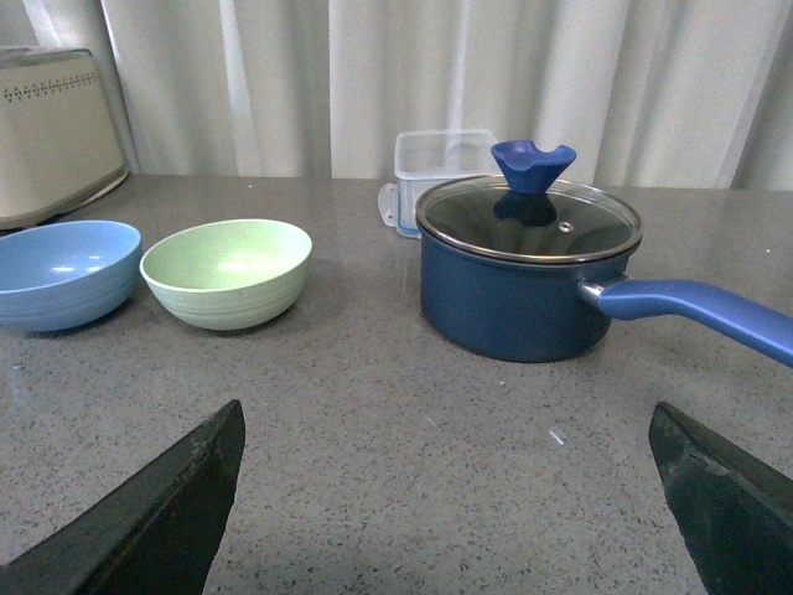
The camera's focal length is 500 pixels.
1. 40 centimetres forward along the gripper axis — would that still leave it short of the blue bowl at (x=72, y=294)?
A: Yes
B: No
B
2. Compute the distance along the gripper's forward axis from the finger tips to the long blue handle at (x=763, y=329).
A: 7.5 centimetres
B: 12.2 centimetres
B
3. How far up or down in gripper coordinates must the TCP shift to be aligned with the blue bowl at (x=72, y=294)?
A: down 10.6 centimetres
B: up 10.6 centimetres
A
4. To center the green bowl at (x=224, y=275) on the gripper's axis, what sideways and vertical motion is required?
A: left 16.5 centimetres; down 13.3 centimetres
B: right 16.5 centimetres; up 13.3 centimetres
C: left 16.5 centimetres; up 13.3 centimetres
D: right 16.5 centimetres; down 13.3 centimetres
A
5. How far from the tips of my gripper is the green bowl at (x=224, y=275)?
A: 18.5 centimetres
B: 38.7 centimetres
B
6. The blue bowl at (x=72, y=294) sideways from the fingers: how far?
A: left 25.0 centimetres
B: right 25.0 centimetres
A
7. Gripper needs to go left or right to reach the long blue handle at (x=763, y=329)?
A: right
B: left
A
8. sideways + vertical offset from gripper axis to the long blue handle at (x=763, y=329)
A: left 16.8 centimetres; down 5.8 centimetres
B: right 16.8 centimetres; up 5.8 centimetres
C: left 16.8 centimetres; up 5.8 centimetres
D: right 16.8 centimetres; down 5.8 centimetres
D
